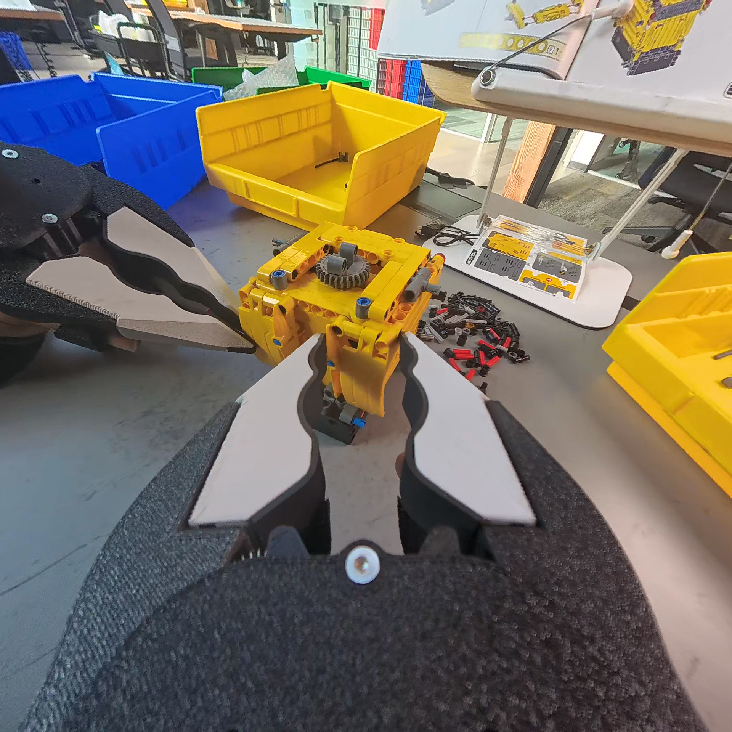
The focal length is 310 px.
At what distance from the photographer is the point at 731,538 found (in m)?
0.184

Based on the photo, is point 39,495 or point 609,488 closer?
point 39,495

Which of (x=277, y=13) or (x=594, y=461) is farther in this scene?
(x=277, y=13)

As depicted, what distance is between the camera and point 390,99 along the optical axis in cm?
48.8

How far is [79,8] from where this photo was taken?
334.4 centimetres

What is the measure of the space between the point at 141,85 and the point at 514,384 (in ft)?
2.308

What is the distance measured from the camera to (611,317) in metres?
0.316

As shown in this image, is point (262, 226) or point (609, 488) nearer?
point (609, 488)

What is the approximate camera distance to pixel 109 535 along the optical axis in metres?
0.164

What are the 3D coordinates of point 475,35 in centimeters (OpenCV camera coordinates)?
(9.0, -27.1, 25.2)

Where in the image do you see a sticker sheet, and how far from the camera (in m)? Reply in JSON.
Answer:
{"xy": [527, 261], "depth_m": 0.363}

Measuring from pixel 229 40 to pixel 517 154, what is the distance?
2.584 m

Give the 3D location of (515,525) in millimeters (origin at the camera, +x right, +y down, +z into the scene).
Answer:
(30, 32, 62)

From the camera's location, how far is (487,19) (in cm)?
24.6

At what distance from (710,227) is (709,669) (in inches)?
126.58

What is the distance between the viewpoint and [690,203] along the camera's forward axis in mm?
1538

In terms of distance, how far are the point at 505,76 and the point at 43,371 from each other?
427 millimetres

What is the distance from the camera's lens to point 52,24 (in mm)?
1816
